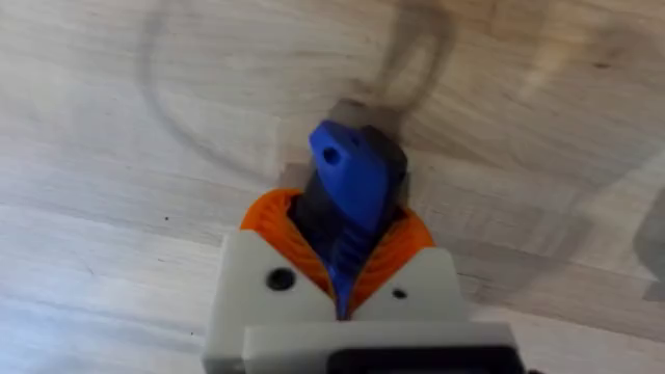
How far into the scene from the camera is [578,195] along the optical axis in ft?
0.634

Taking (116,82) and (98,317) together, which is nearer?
(116,82)

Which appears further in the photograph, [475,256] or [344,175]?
[475,256]

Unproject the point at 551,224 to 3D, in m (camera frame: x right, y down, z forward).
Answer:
(0.115, 0.023, 0.203)

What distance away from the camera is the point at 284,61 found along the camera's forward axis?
169 millimetres

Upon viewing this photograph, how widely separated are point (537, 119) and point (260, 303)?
5.69 inches

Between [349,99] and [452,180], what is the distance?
0.221 ft

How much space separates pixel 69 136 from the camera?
0.645 ft

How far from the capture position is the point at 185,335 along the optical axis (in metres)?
0.273

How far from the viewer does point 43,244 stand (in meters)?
0.237

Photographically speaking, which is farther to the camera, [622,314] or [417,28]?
[622,314]

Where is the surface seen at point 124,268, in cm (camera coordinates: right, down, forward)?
(-13.6, 5.6, 24.3)

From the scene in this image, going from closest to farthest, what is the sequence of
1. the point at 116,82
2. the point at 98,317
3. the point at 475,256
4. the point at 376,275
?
the point at 376,275 → the point at 116,82 → the point at 475,256 → the point at 98,317

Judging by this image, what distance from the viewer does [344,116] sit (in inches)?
7.09

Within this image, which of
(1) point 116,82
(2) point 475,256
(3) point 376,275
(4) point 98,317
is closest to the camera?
(3) point 376,275

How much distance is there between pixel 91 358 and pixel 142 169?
19.3 centimetres

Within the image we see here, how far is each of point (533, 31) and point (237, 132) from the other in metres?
0.139

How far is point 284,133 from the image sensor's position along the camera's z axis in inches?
7.37

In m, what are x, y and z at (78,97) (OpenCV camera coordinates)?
(-0.126, -0.041, 0.185)

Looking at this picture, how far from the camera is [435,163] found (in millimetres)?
190

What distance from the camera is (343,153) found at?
0.165 m

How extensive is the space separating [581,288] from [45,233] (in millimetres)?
325
